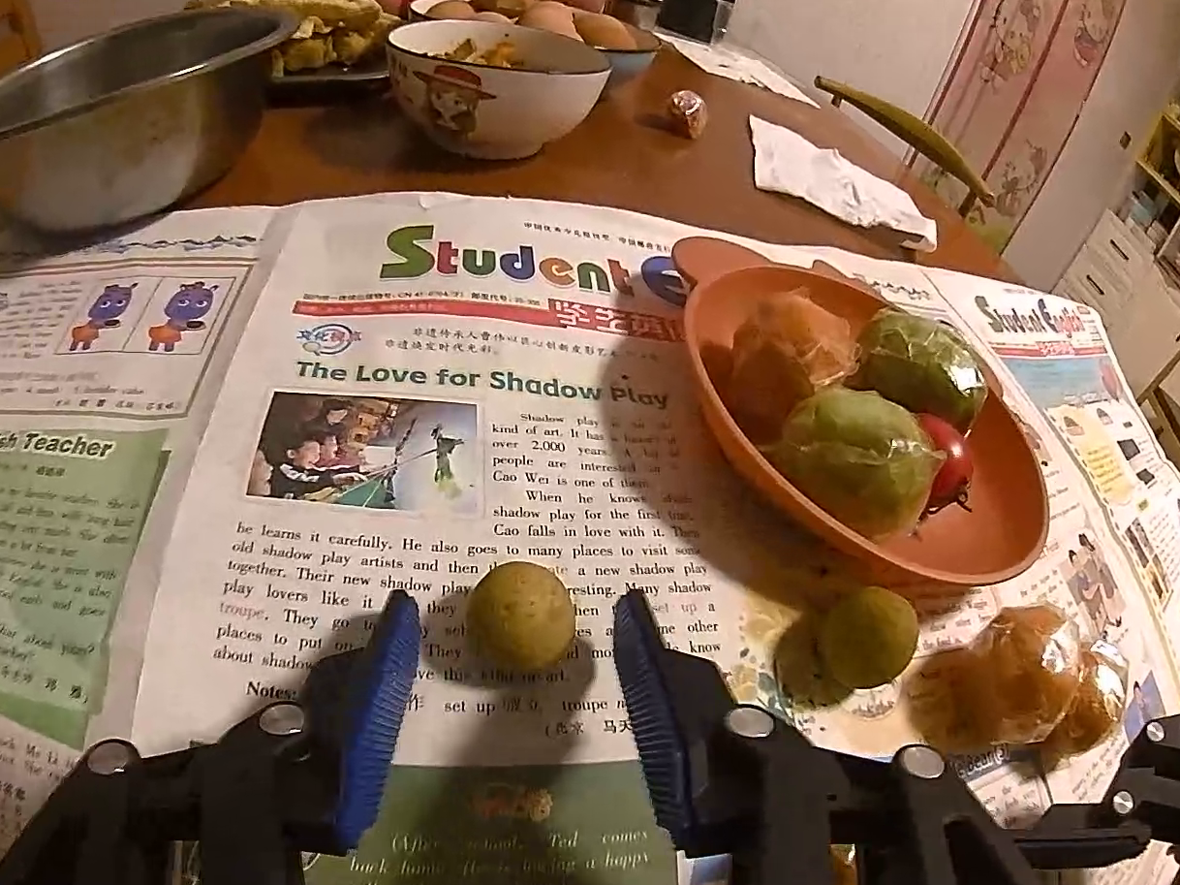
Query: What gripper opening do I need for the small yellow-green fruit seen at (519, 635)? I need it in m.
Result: 0.023 m.
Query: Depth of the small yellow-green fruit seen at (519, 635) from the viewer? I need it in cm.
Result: 11.3 cm.
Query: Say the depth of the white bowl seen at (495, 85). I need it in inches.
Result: 8.8 in.
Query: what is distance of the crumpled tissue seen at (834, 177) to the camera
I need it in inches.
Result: 14.3 in.
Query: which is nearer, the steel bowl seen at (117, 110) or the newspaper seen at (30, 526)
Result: The newspaper.
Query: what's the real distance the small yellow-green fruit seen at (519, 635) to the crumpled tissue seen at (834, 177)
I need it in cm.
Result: 42.7 cm.
